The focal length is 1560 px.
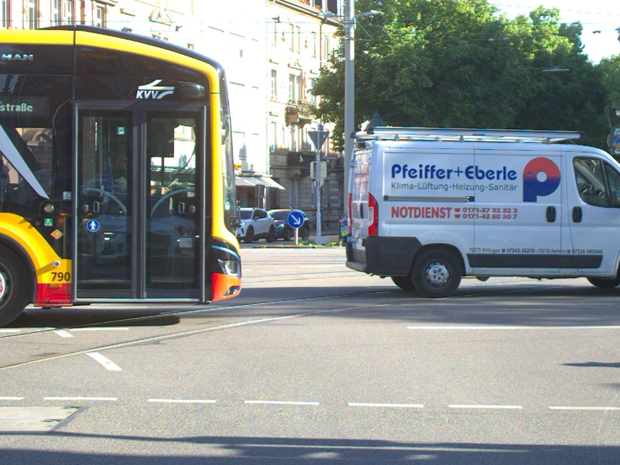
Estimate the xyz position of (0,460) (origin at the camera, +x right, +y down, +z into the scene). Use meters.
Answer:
(-1.67, 1.22, 8.47)

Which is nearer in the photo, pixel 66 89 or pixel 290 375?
pixel 290 375

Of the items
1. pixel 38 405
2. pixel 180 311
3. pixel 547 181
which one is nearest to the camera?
pixel 38 405

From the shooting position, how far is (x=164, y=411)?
10576 mm

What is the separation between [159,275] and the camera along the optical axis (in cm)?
1677

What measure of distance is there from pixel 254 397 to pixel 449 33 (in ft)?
202

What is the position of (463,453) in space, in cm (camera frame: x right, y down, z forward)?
(89, 128, 908)

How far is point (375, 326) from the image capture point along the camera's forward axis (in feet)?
56.3

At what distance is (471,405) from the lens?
11.0 meters

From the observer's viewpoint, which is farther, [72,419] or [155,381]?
[155,381]

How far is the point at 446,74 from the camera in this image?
228 ft

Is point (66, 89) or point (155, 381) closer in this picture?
point (155, 381)

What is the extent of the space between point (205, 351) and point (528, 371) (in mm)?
3070

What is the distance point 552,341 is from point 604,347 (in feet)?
2.05

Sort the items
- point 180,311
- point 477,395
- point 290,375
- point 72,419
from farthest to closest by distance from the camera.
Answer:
1. point 180,311
2. point 290,375
3. point 477,395
4. point 72,419

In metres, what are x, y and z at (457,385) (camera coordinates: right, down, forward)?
(1.15, 1.19, 12.18)

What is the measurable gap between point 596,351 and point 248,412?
17.4ft

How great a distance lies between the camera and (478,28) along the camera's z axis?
228 feet

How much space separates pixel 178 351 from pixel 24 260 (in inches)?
121

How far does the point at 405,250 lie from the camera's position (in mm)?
21675

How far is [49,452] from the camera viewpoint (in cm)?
878

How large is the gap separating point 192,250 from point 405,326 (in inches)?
98.3

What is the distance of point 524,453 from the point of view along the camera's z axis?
9098mm
